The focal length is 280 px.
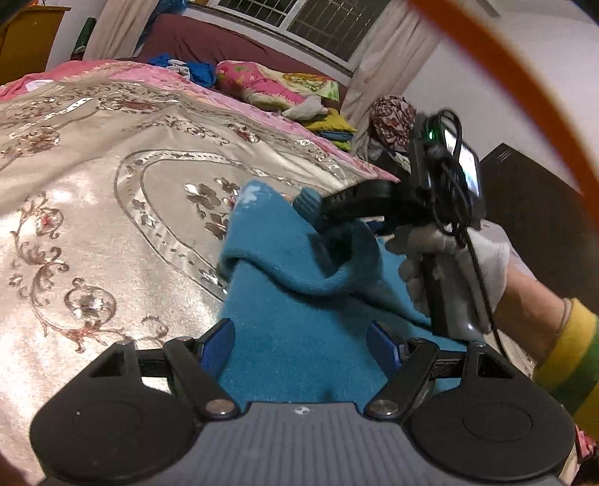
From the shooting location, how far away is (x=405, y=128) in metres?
1.732

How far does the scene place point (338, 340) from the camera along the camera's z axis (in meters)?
0.230

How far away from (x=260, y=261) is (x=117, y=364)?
6.41 inches

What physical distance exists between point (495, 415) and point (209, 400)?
7.2cm

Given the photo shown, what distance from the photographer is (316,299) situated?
0.254 metres

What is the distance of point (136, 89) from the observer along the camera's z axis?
546 millimetres

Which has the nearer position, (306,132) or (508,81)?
(306,132)

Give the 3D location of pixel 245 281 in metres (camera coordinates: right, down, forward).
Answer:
(-0.044, 0.015, 0.212)

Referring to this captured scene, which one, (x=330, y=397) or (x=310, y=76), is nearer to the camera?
(x=330, y=397)

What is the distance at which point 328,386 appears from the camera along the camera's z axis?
18.7 cm

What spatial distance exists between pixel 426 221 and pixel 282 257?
0.421ft

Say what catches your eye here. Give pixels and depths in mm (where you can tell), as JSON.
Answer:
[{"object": "satin bedspread", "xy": [112, 194], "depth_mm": 226}, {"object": "window", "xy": [321, 22]}]

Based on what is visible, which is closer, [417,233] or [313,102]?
[417,233]

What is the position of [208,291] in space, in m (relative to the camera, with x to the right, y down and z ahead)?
(-0.076, 0.023, 0.216)

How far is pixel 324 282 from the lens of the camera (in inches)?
9.72

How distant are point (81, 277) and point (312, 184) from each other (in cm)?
47.9

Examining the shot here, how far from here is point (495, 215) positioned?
1.221 meters

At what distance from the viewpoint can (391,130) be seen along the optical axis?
176.5 centimetres
